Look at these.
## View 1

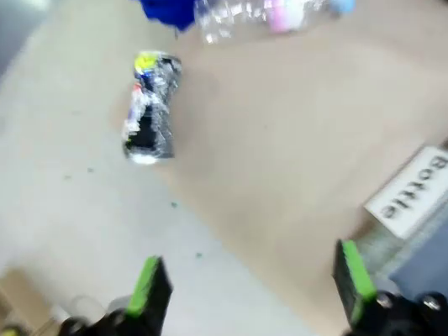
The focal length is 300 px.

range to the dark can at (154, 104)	12.0 inches.
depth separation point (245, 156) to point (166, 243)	38.1 inches.
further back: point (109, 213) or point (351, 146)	Point (109, 213).
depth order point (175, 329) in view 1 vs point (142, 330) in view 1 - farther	Point (175, 329) in view 1.
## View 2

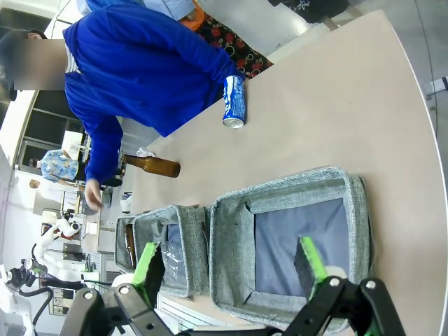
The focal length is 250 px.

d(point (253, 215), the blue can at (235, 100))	10.8 inches.
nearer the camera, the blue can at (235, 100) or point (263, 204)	Point (263, 204).
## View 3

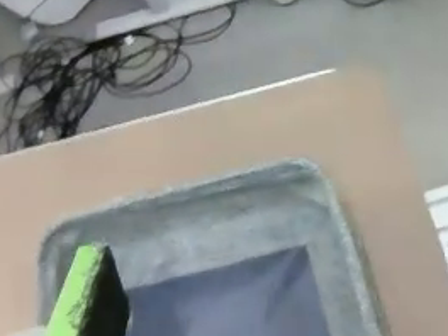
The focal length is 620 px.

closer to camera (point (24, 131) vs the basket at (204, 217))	The basket at (204, 217).
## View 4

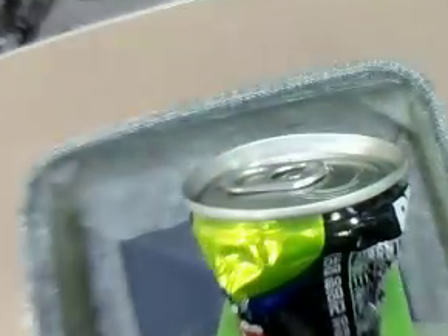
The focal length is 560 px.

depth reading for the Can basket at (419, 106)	10.9 inches.
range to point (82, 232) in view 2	92.0 inches.
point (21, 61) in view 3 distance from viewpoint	73.1 inches.
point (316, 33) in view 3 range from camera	63.5 inches.
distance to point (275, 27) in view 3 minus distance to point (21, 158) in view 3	42.4 inches.
